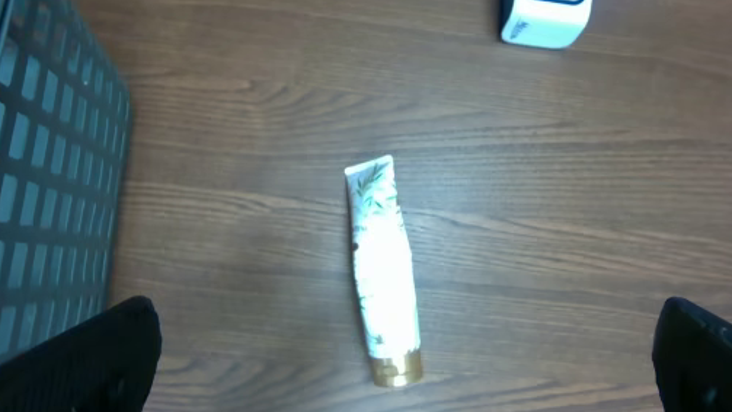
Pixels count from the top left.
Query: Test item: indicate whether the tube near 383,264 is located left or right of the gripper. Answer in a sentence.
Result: Horizontally, the tube near 383,264 is offset from the gripper to the left.
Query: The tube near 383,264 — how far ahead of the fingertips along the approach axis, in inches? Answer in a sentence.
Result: In the gripper's forward direction, the gap from the tips to the tube near 383,264 measures 11.2 in.
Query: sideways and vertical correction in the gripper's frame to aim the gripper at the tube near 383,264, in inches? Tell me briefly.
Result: Go 0.6 in to the left and 8.4 in down.
